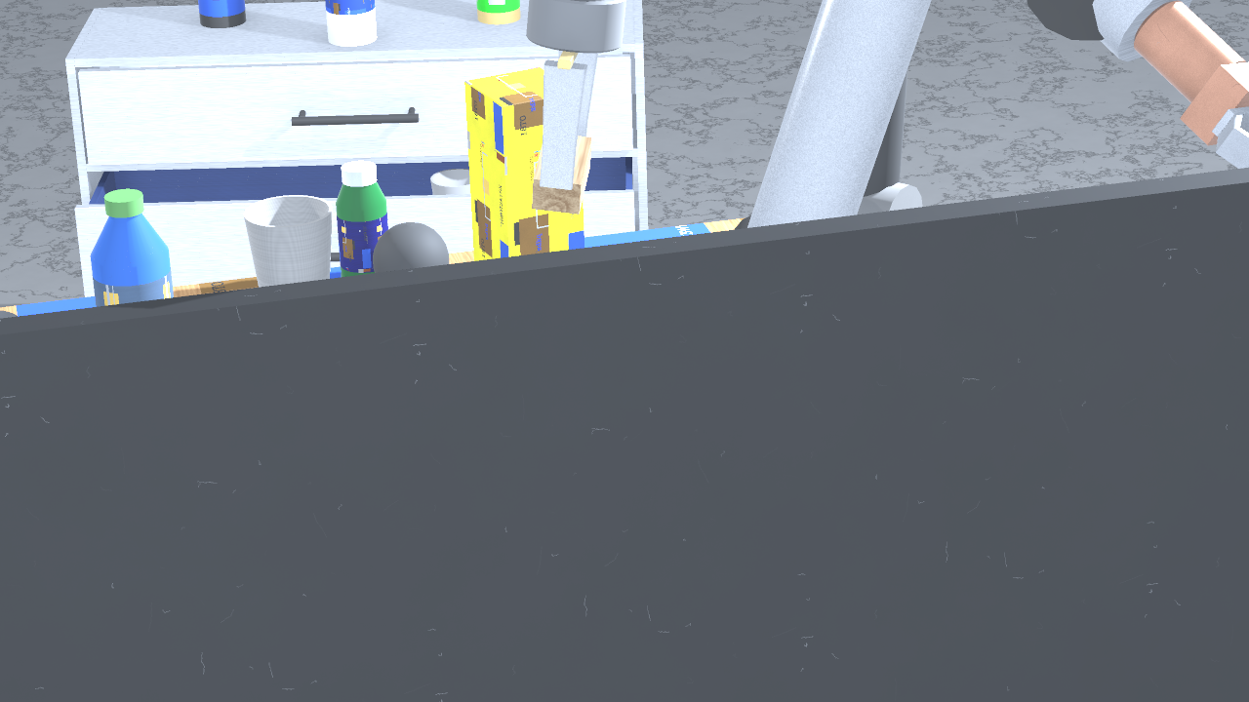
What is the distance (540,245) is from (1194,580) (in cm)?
86.9

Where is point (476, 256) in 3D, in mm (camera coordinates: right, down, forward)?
(-124, -79, 2354)

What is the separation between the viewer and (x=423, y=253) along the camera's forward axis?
2370 millimetres

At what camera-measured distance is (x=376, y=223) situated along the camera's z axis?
2.411 meters

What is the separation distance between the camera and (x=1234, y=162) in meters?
1.819

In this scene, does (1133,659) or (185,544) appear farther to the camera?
(1133,659)

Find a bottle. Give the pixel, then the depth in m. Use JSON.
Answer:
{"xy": [359, 217], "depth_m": 2.403}

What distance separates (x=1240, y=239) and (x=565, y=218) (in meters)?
0.912

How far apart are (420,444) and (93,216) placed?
80.62 inches

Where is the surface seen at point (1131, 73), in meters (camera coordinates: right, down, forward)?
(0.972, -0.532, 5.366)

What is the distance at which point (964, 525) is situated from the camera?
1496 mm

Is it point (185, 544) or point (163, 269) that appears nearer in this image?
point (185, 544)

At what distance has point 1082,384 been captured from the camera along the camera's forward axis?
58.26 inches

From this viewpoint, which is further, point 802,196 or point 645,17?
point 645,17

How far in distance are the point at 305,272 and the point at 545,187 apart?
51.1 centimetres

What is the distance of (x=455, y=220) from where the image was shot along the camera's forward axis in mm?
3366

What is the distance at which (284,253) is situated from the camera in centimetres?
230.2

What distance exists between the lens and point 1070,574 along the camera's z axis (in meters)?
1.526
